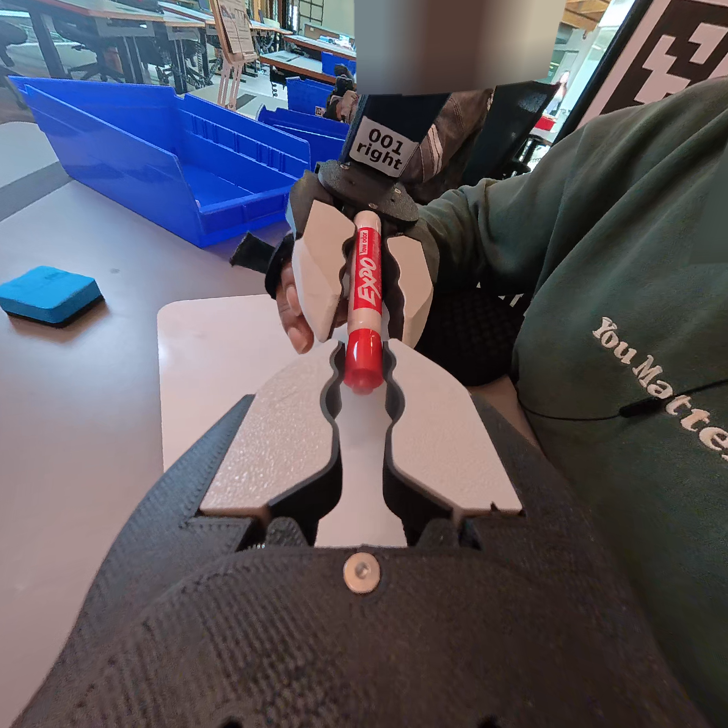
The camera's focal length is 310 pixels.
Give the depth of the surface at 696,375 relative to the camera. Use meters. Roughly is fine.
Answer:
0.19 meters.
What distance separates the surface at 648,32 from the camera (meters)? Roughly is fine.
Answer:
About 0.49 meters.
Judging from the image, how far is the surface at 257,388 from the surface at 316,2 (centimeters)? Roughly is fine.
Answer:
That's roughly 693 centimeters.
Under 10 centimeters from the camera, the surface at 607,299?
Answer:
No.
